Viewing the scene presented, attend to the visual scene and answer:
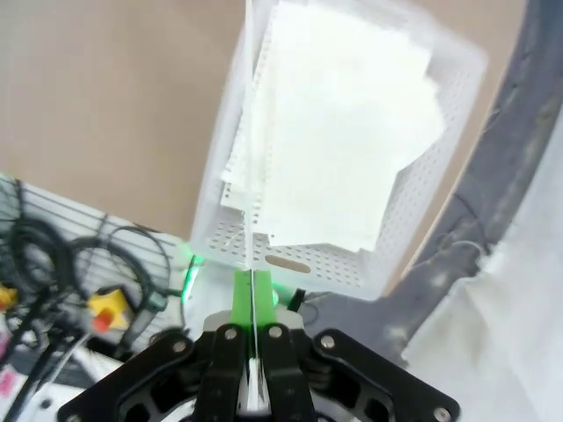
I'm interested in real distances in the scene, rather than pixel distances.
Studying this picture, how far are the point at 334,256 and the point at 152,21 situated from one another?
0.35 meters

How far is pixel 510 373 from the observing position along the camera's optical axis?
0.88 m

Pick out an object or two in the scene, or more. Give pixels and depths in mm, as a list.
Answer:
- white perforated basket (290,265): 346 mm

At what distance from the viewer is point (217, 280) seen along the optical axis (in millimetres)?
506

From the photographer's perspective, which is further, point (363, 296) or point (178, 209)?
point (178, 209)

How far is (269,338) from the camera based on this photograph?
98 mm

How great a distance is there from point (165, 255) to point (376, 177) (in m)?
0.43

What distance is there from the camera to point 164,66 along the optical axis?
30.4cm

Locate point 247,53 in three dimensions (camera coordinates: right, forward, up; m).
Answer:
(-0.029, 0.243, 0.139)

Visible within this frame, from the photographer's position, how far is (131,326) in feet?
1.99

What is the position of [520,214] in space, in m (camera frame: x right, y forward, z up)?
(1.120, 1.208, 0.023)

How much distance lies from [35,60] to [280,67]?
1.069 feet

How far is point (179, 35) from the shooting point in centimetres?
28.9

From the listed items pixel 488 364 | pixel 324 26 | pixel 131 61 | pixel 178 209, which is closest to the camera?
pixel 324 26

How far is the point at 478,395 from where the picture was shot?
38.27 inches

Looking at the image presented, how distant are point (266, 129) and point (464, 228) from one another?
1.35 metres

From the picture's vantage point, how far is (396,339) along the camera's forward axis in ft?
5.42

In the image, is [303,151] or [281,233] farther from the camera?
[281,233]
